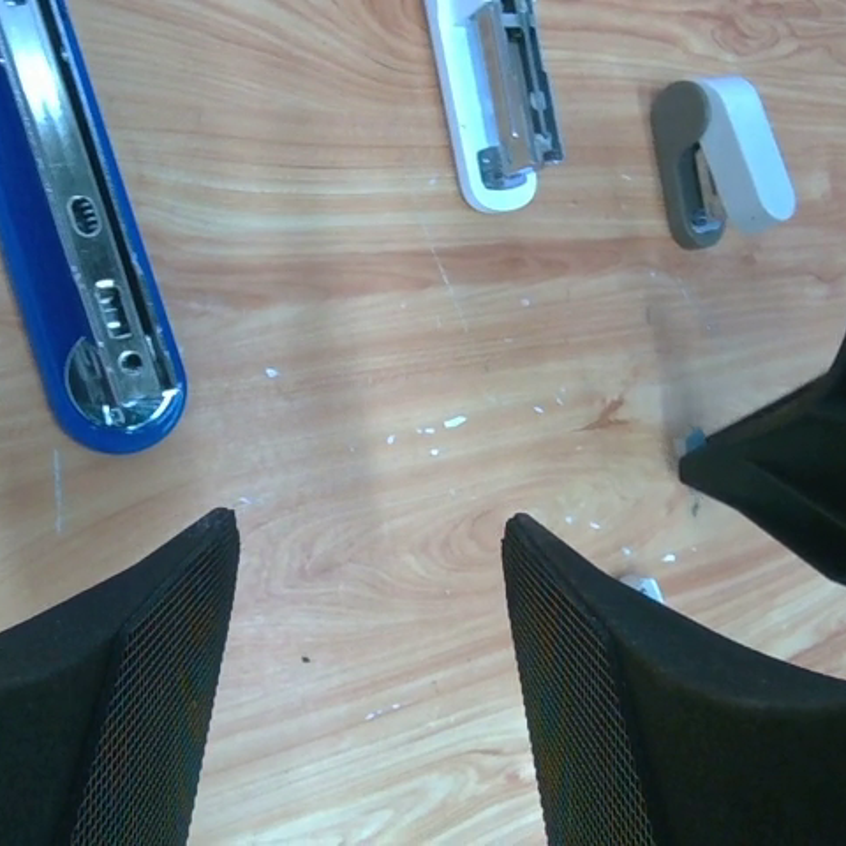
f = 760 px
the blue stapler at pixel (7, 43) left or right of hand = left
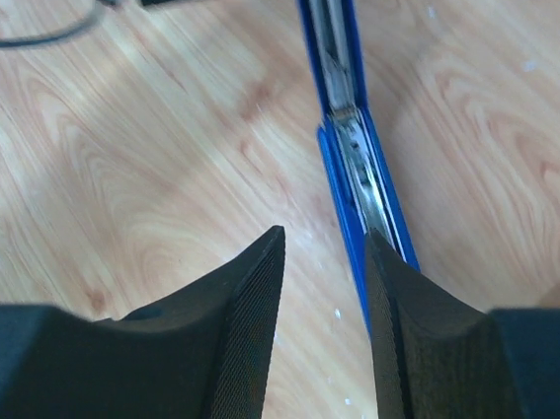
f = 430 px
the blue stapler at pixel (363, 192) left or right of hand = right
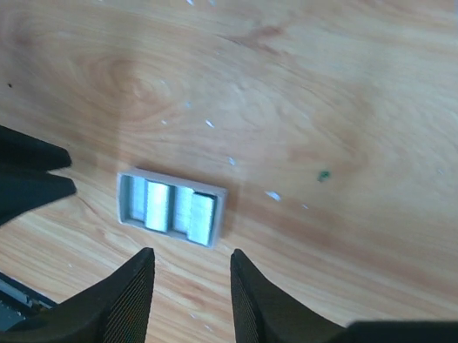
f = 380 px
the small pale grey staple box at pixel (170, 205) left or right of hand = left
